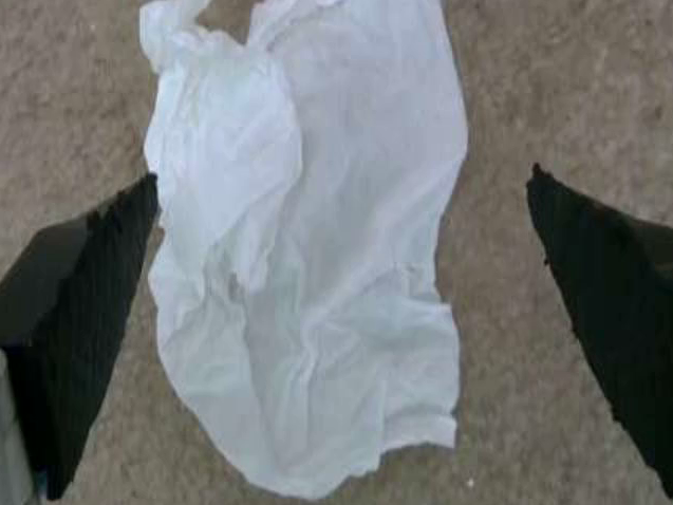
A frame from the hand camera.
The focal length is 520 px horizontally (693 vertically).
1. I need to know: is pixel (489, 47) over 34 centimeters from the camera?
No.
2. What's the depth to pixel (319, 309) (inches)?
5.2 inches.
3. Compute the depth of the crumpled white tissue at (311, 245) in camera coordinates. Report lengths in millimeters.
It's roughly 134 millimeters from the lens.
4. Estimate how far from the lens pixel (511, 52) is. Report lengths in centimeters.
Roughly 15.4 centimeters.
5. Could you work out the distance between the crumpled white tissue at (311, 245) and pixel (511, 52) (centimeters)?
I'd say 7.6 centimeters.
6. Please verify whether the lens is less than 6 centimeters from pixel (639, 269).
No.
